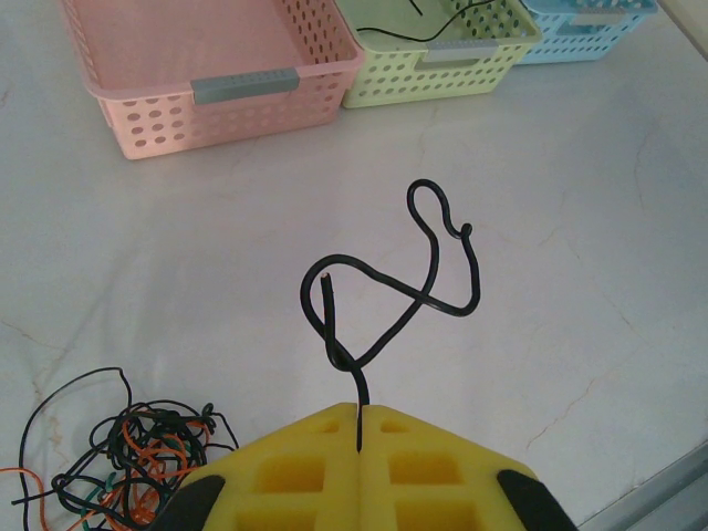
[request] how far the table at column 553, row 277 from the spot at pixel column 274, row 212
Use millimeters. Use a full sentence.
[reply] In the real scene, the table at column 553, row 277 and the spot at pixel column 274, row 212 are separated by 269 millimeters, point to point.
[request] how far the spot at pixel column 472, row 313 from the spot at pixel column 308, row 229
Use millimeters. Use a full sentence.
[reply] In the real scene, the spot at pixel column 472, row 313 and the spot at pixel column 308, row 229 are separated by 160 millimeters, point to point.
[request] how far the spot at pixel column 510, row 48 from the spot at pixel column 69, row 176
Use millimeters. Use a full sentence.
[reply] In the real scene, the spot at pixel column 510, row 48 and the spot at pixel column 69, row 176 are separated by 413 millimeters, point to point.
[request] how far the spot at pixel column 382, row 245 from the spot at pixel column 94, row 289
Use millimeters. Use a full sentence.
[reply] In the real scene, the spot at pixel column 382, row 245 and the spot at pixel column 94, row 289 are separated by 226 millimeters, point to point.
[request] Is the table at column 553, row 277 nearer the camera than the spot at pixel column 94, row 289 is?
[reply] no
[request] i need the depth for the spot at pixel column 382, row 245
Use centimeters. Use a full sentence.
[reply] Looking through the camera, the spot at pixel column 382, row 245 is about 38.4 centimeters away.
